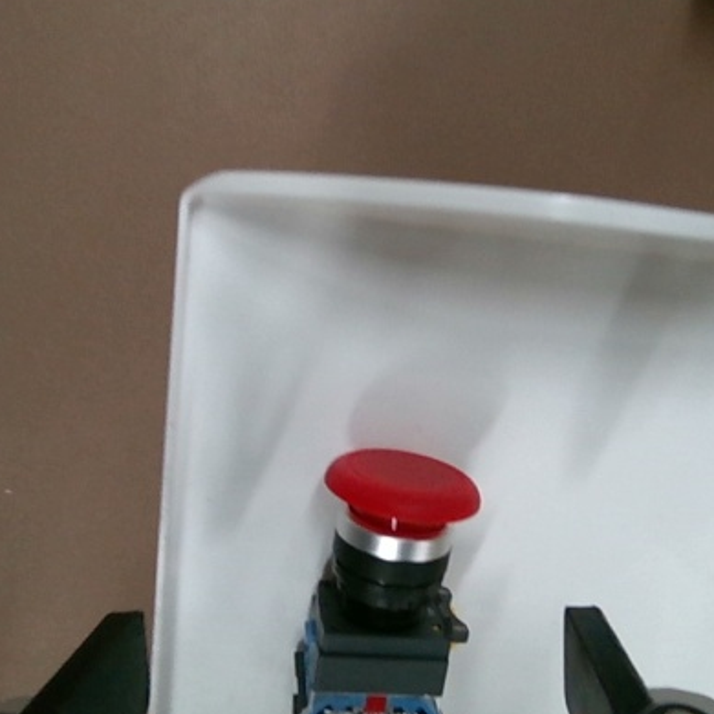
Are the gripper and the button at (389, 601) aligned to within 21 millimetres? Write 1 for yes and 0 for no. 1
